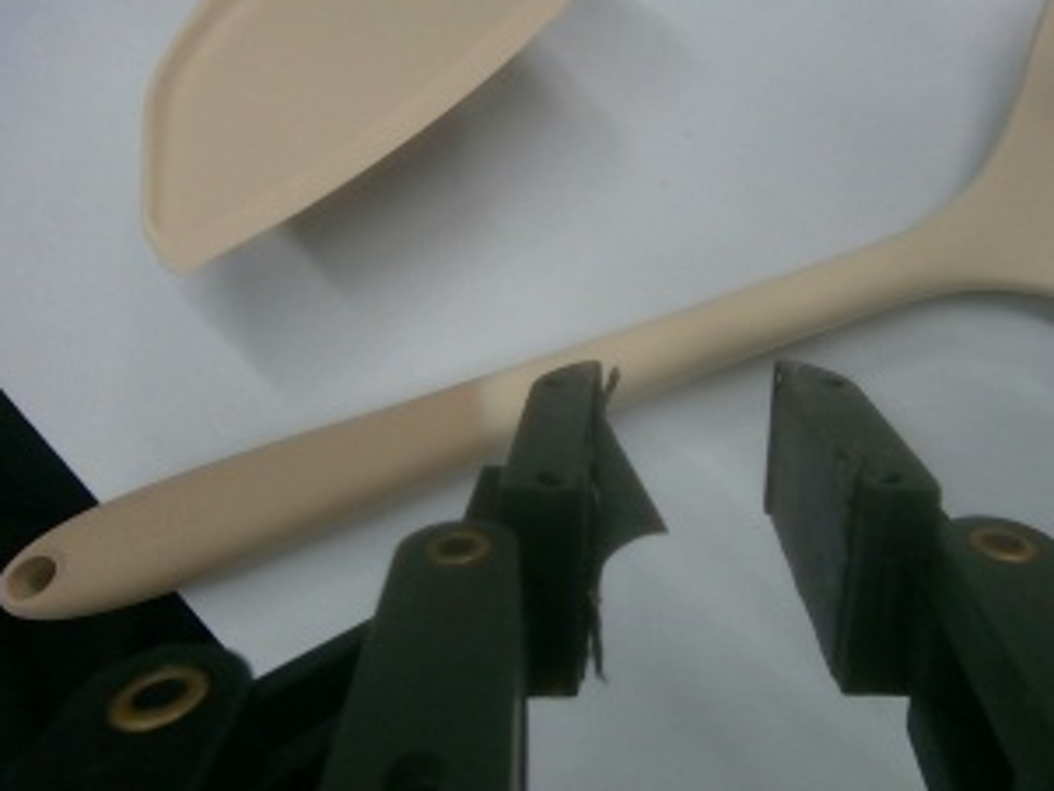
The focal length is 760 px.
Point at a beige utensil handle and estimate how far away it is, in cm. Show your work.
Location: (250, 502)
Endpoints: (0, 599), (928, 241)
Size in the image = sqrt((928 - 0)^2 + (599 - 241)^2) = 995 px
Real size ≈ 21.9 cm
Depth = focal length * real size / size in the image = 760 * 21.9 / 995 = 16.7 cm
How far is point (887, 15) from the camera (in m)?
0.170
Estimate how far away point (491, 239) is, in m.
0.177
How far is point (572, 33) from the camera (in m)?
0.185
